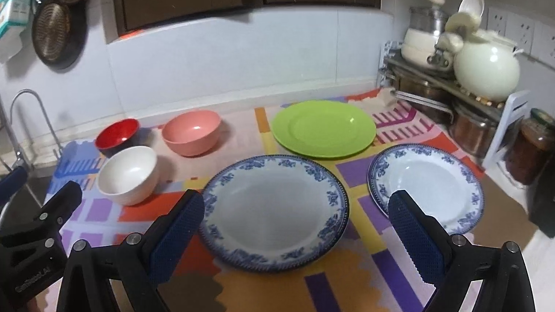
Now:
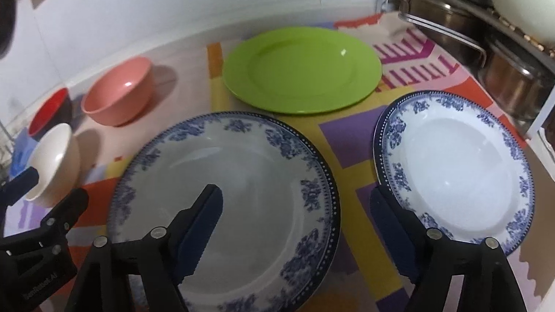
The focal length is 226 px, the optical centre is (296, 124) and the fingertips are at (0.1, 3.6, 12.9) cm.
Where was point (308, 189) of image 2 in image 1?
[331, 195]
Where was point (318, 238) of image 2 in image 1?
[337, 218]
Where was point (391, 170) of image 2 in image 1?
[378, 187]
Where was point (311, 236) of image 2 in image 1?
[334, 217]
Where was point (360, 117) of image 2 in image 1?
[360, 161]
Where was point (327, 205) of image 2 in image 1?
[342, 202]
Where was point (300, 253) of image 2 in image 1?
[328, 225]
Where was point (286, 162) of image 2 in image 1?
[318, 183]
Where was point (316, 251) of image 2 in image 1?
[336, 224]
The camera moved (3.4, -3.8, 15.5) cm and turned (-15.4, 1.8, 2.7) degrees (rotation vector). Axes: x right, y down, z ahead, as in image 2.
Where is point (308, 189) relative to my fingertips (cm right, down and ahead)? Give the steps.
Match in image 1: (331, 195)
Lens distortion: too large to triangulate
Depth by eye ≈ 17.7 cm
Right of the camera ≈ 1.0 cm
Down from the camera ≈ 5.3 cm
From the fingertips = (right, down, depth) - fingertips = (1.0, 5.3, 17.7) - (0.1, 3.6, 12.9) = (0.9, 1.7, 4.8) cm
If I closed now, would that point be between the fingertips? no
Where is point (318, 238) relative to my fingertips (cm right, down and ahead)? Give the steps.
Match in image 1: (337, 218)
Lens distortion: noticeable, but triangulation still works here
Corrected for the turn = (337, 218) rotated by (15.4, -1.8, -2.7) degrees = (330, 151)
Disparity in y = 151 - 238 = -87 px
Pixels from centre = 151 - 124 = 27 px
Depth = (focal length · move down - pixels from centre · move ahead) / disparity = (226 · (-3.8) - 27 · 15.5) / (-87) = (-858.8 - 418.5) / (-87) = -1277.3 / (-87) = 14.7 cm
Right of the camera ≈ 1.6 cm
Down from the camera ≈ 8.2 cm
From the fingertips = (right, down, depth) - fingertips = (1.6, 8.2, 14.7) - (0.1, 3.6, 12.9) = (1.5, 4.6, 1.8) cm
If I closed now, would that point be between the fingertips? no
